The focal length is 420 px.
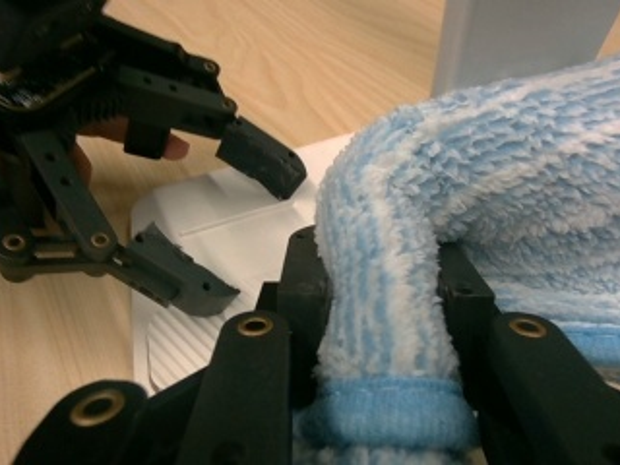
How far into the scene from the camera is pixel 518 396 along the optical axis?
0.06 m

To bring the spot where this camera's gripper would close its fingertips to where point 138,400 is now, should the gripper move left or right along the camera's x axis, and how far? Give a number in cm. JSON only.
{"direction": "left", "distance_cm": 3.9}

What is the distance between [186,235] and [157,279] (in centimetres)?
6.2

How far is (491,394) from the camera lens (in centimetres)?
6.9

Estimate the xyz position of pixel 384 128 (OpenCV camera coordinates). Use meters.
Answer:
(0.016, -0.022, 0.090)

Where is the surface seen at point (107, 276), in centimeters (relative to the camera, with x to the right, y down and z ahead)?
(-9.9, 2.1, 21.1)

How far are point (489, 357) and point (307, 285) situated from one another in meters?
0.03

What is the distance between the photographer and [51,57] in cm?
14.2

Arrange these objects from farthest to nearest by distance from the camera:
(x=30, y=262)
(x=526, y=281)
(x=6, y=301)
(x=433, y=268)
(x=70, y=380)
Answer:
(x=6, y=301) > (x=70, y=380) > (x=30, y=262) > (x=526, y=281) > (x=433, y=268)

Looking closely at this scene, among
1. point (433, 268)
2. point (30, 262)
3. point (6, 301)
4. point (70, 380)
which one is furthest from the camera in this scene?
point (6, 301)

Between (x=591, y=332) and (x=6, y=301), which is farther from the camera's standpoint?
(x=6, y=301)

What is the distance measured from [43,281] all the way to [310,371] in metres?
0.19

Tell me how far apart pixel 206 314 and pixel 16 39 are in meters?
0.10

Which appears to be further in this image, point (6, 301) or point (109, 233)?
point (6, 301)

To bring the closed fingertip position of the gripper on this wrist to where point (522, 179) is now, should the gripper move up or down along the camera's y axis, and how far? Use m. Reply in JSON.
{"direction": "up", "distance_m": 0.018}

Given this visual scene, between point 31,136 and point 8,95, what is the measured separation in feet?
0.04

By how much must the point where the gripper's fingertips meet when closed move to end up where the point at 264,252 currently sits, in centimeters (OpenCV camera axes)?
(-3.5, 0.3, 7.9)

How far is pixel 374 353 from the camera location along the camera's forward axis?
68 mm

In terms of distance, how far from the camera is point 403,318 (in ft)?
0.23

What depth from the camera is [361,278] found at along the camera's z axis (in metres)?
0.08

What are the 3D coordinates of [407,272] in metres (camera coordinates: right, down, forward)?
(0.018, 0.007, 0.075)

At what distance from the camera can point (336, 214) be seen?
86 millimetres

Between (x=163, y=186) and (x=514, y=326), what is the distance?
0.19 meters

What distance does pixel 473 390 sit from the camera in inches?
2.97

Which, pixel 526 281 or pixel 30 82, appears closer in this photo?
pixel 526 281

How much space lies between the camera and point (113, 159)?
262 millimetres

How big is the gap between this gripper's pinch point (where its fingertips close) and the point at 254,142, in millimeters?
98
